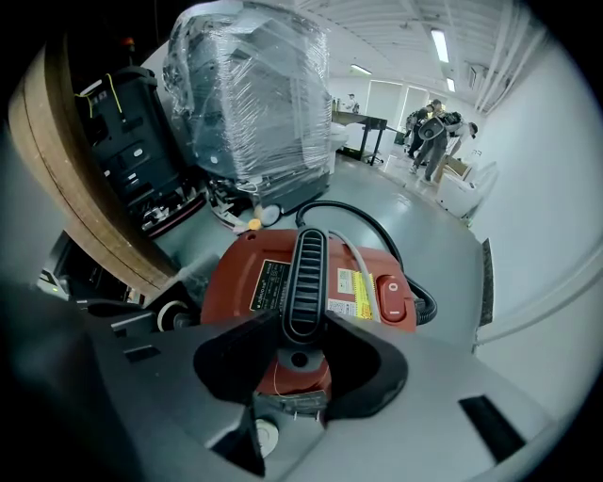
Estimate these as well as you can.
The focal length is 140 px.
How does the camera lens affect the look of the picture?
It gives a wide fisheye view, with curved lines and dark, blurry corners.
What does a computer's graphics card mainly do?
It mainly produces the images that are shown on the screen.
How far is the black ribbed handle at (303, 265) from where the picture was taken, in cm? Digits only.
11.6
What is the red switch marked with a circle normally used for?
It is normally used to turn a machine on and off.
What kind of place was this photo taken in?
It is an indoor workshop or storage-like room with a smooth grey floor and white walls.
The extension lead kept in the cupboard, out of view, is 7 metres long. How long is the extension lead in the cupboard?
The extension lead is 7 metres long.
